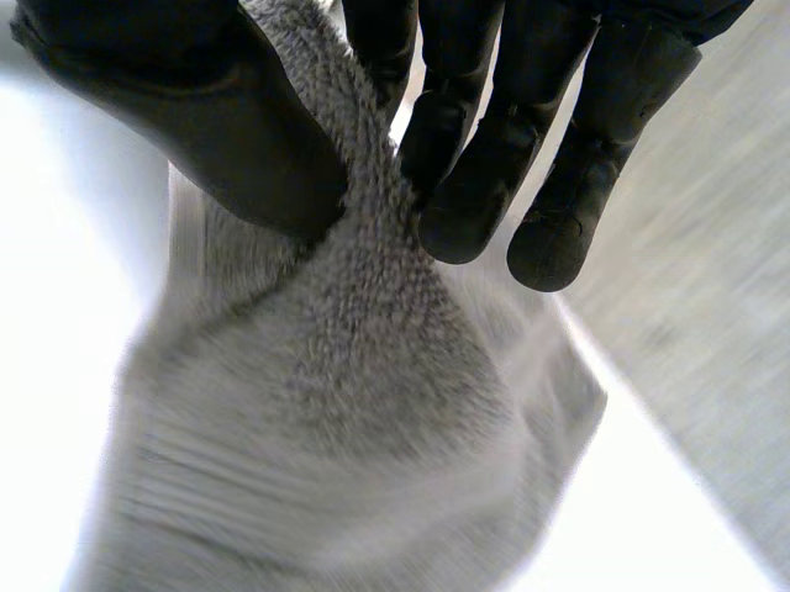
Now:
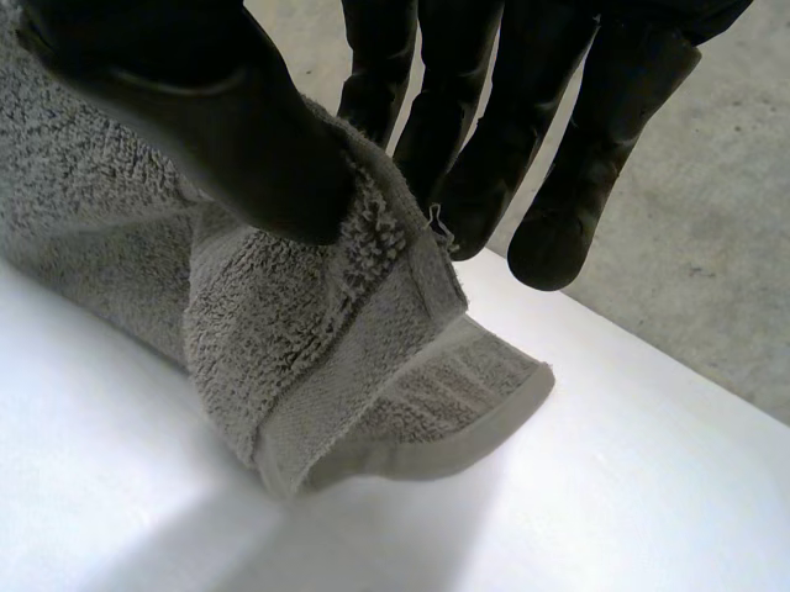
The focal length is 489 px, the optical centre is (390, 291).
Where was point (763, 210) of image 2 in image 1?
out of view
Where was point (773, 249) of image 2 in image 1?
out of view
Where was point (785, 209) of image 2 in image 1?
out of view
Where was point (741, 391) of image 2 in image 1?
out of view
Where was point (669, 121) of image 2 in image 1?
out of view
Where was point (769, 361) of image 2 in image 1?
out of view
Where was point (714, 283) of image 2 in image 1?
out of view
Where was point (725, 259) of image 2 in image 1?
out of view
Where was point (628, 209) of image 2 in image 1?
[776, 388]
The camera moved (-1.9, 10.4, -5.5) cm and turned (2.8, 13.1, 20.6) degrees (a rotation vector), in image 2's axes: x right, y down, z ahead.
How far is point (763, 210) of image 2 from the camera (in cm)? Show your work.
In image 1: out of view, so can't triangulate
Depth by eye ~ 54.4 cm
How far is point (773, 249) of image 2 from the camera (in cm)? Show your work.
In image 1: out of view, so can't triangulate
Depth by eye ~ 54.7 cm
